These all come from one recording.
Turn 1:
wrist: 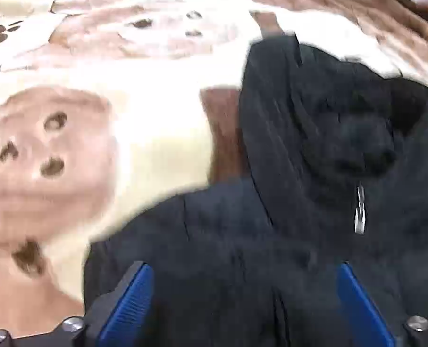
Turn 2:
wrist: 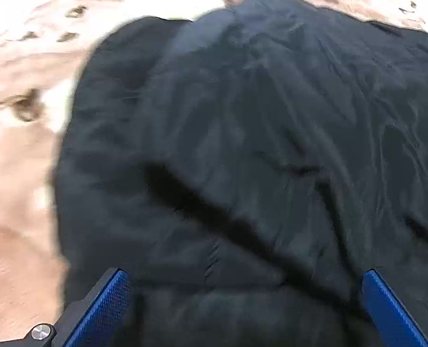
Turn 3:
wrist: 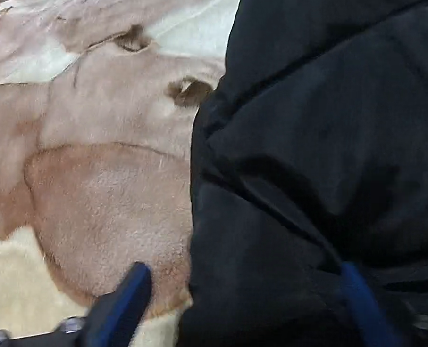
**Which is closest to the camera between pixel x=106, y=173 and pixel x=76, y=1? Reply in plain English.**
pixel x=106, y=173

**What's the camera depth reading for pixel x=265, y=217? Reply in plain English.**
Maybe 12.6 centimetres.

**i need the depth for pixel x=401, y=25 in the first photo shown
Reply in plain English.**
71.6 centimetres or so.

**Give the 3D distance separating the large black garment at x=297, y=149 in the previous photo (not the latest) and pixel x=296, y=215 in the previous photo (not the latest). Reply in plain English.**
Estimated: 3.1 centimetres.

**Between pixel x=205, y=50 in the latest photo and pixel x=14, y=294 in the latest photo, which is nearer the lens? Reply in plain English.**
Pixel x=14, y=294 in the latest photo is closer.

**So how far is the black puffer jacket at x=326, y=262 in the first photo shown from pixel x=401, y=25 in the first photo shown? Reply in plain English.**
About 90.7 centimetres, straight-line.

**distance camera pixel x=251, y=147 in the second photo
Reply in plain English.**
Somewhere near 13.4 centimetres.

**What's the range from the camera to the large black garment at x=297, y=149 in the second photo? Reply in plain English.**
Roughly 13.2 centimetres.

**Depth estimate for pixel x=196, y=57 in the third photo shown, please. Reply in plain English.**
Depth: 24.1 centimetres.

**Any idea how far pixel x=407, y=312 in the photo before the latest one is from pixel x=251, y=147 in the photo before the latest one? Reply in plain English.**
Close to 9.6 centimetres.

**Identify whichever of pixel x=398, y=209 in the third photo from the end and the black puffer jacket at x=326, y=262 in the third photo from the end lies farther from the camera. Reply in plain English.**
That would be pixel x=398, y=209 in the third photo from the end.

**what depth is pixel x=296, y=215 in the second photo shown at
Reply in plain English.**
Maybe 12.4 centimetres.

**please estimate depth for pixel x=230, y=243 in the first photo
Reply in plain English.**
Roughly 22.9 centimetres from the viewpoint.

